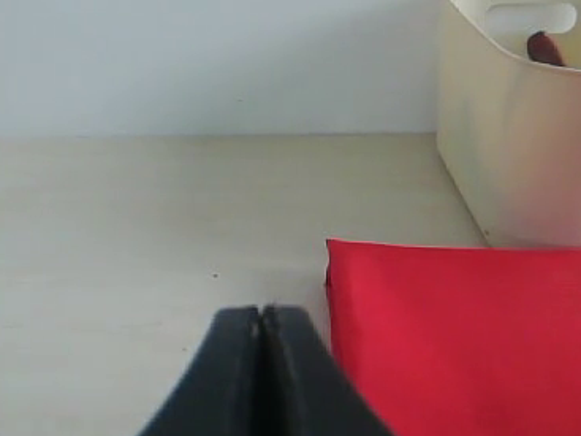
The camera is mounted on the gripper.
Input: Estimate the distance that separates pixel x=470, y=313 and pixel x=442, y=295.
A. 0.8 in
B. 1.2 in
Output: A
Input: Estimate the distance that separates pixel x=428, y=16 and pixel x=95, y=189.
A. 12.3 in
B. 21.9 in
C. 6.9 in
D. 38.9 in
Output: A
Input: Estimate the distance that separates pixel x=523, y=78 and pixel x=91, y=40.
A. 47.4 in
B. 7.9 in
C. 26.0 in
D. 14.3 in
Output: D
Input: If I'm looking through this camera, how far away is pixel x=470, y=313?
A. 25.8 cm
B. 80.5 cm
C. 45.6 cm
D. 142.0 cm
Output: C
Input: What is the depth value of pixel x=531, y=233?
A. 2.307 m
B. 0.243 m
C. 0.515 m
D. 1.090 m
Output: C
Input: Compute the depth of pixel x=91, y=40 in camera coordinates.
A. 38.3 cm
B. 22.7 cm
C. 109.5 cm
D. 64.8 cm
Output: D
